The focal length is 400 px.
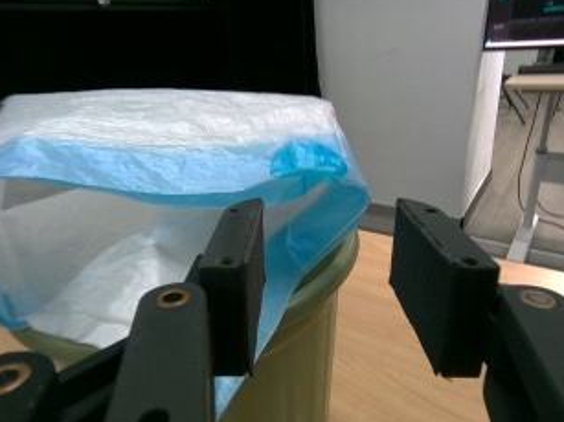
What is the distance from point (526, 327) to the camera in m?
0.06

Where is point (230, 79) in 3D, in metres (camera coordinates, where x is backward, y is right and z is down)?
(-1.583, -0.202, -0.520)

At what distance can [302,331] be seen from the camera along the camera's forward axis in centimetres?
21.0

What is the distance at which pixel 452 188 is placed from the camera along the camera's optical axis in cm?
182.9

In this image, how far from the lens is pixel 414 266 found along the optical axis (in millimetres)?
95

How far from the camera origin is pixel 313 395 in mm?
249

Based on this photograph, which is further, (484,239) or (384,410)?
(484,239)

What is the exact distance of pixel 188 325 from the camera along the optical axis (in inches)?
2.50

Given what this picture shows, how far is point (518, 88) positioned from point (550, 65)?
0.36 m

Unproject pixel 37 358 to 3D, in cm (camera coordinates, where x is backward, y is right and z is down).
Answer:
(-5.9, -3.5, 2.1)

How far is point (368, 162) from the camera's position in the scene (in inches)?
79.83

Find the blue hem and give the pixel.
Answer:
(146, 173)

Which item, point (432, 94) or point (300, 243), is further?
point (432, 94)

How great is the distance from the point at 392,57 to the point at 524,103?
307.6 centimetres

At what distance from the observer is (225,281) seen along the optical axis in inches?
2.88

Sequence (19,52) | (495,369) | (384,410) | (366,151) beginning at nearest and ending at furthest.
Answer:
(495,369)
(384,410)
(19,52)
(366,151)

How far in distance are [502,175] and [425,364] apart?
8.034 ft
